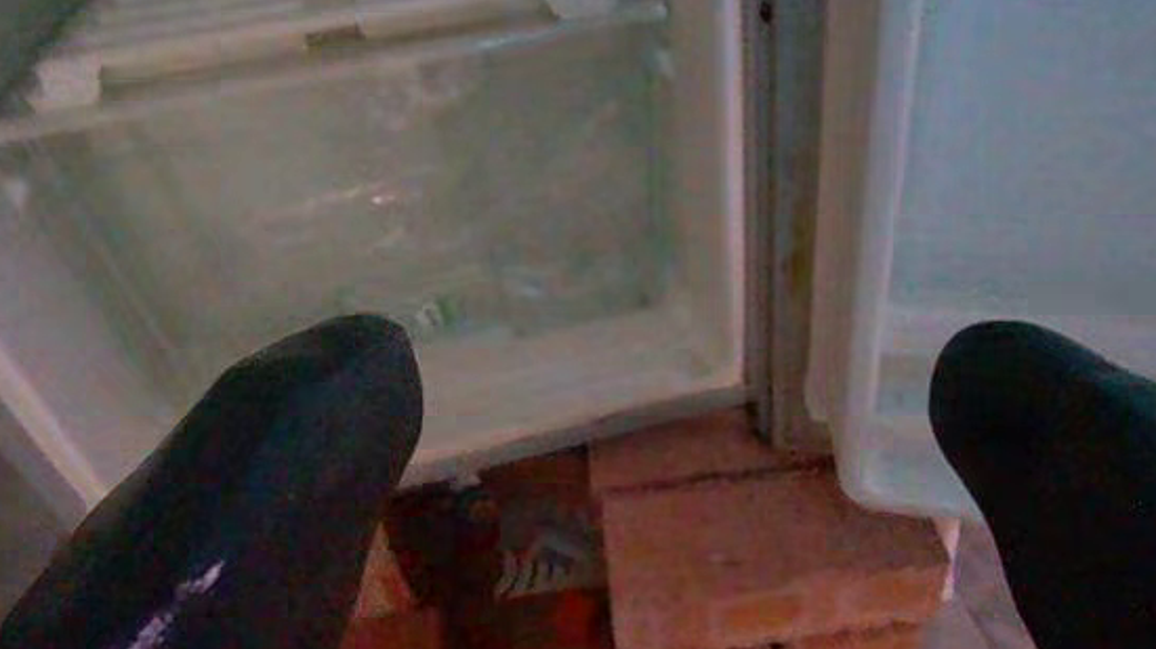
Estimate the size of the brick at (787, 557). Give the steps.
Actual size ~ 19.8 cm
Edge pixels: (611, 580), (936, 538)
Apparent size = sqrt((936 - 611)**2 + (580 - 538)**2) = 328 px
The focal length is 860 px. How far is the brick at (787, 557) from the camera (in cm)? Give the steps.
Distance from the camera = focal length * actual size / apparent size = 860 * 19.8 / 328 = 51.9 cm
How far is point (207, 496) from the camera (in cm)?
6.3
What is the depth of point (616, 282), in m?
0.613
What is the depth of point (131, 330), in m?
0.542
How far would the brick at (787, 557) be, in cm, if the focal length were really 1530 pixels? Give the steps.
Distance from the camera = focal length * actual size / apparent size = 1530 * 19.8 / 328 = 92.4 cm
